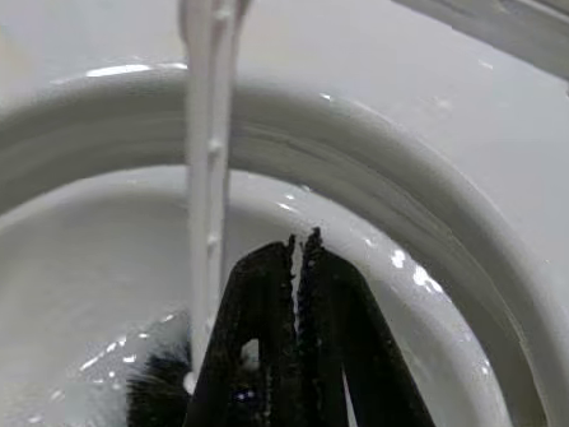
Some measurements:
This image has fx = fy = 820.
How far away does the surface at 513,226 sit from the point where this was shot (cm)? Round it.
about 30 cm
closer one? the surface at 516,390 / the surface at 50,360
the surface at 516,390
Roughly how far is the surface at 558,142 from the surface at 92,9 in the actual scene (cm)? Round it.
about 18 cm
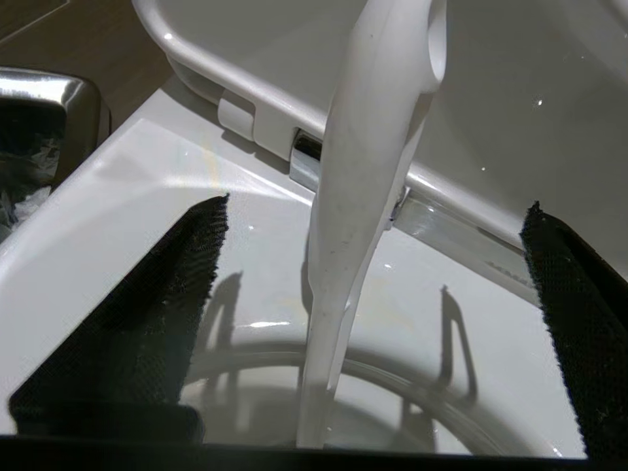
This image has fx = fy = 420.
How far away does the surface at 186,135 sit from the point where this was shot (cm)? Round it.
about 22 cm
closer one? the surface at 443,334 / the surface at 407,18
the surface at 407,18
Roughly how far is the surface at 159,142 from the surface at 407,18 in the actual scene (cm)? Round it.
about 16 cm
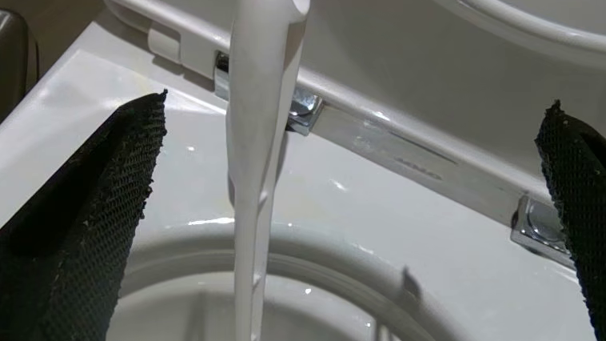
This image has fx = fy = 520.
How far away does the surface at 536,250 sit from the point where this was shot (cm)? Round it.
about 26 cm
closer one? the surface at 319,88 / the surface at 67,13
the surface at 319,88
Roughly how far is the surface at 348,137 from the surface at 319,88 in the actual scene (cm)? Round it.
about 3 cm
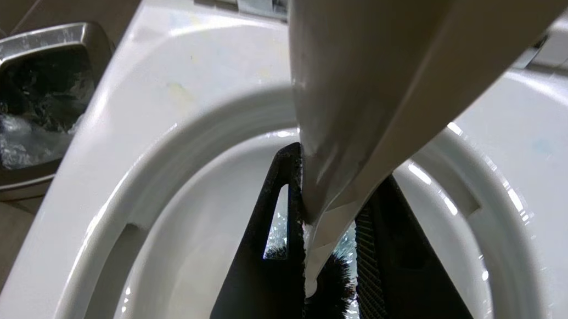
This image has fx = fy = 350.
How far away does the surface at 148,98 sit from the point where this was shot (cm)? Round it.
about 27 cm
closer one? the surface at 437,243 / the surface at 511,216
the surface at 511,216
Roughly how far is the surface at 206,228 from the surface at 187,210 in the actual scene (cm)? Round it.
about 3 cm
